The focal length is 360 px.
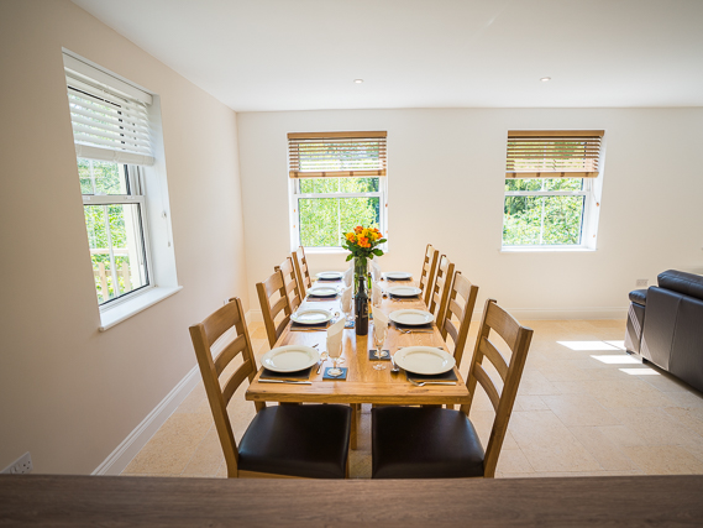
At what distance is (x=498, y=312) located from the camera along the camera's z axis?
1470 mm

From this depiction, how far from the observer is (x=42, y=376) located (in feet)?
4.85

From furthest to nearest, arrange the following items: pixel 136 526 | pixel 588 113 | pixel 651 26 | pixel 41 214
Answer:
pixel 588 113, pixel 651 26, pixel 41 214, pixel 136 526

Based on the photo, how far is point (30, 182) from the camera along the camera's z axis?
1447mm

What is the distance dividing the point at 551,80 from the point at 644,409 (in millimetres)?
2518

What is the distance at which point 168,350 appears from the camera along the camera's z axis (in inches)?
95.1

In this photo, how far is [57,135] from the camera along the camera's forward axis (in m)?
1.59

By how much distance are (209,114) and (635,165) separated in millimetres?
4354

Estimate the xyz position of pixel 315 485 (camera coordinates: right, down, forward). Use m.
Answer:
(-0.06, 0.39, 0.63)

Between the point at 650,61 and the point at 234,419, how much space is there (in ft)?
12.2

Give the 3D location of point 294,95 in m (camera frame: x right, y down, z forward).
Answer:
(-0.51, -1.50, 3.23)

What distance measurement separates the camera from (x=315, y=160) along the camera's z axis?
157 inches

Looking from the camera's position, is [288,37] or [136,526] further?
[288,37]

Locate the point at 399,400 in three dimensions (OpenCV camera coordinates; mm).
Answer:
(170, 478, 1265)

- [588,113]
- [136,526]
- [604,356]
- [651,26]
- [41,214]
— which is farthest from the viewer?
[588,113]

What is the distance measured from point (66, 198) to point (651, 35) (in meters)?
3.25

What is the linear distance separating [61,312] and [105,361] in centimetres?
38

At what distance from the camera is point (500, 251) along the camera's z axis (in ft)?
13.2

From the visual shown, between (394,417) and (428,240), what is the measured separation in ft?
8.87

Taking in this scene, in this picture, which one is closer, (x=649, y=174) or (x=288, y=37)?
(x=288, y=37)

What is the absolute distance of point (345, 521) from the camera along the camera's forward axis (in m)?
0.57

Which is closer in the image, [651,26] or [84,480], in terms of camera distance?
[84,480]

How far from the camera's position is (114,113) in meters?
2.07
